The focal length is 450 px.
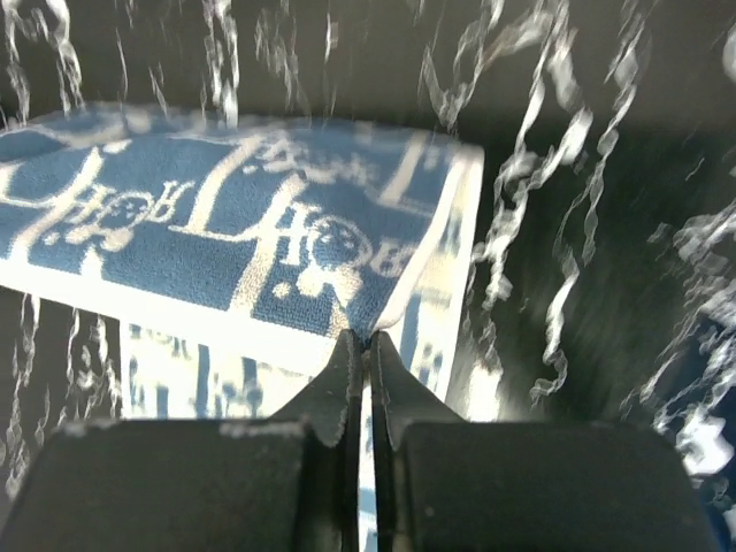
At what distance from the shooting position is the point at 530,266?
0.270 meters

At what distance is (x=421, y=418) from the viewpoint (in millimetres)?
78

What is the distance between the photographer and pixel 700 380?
0.836ft

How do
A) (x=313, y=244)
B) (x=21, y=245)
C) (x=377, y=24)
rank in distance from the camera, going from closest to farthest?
(x=313, y=244), (x=21, y=245), (x=377, y=24)

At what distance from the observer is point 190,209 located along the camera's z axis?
0.644 ft

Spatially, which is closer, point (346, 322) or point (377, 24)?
point (346, 322)

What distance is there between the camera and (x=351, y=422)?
78 millimetres

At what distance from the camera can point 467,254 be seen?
0.905 feet

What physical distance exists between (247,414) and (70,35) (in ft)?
1.013

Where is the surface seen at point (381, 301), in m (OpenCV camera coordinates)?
(0.003, 0.007, 0.145)

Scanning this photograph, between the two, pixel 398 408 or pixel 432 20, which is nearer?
pixel 398 408

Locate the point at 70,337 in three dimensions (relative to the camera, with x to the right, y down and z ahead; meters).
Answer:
(-0.250, 0.047, 0.369)

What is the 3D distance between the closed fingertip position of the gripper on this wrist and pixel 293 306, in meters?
0.027

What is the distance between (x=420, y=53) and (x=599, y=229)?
14.8 centimetres

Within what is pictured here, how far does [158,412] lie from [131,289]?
0.228 m

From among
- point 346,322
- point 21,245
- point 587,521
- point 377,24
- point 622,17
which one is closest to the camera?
point 587,521

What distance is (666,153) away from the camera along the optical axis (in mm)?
243

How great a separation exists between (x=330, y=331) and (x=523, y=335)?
0.170 metres

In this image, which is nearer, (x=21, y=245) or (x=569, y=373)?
(x=21, y=245)

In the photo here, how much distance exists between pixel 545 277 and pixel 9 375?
1.480 ft

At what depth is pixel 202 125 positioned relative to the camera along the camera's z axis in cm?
30.4

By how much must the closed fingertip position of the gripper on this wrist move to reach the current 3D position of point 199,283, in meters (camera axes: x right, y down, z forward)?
(-0.061, -0.018, 0.015)

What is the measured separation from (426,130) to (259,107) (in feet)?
0.372

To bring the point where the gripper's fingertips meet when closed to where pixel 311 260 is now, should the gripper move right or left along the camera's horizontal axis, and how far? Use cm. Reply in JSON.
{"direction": "left", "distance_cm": 2.0}

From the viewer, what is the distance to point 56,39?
331 millimetres

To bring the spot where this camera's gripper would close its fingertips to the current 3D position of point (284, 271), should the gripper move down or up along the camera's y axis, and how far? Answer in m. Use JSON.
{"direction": "up", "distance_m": 0.023}

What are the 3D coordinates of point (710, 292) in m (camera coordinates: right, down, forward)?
(0.188, 0.006, 0.248)
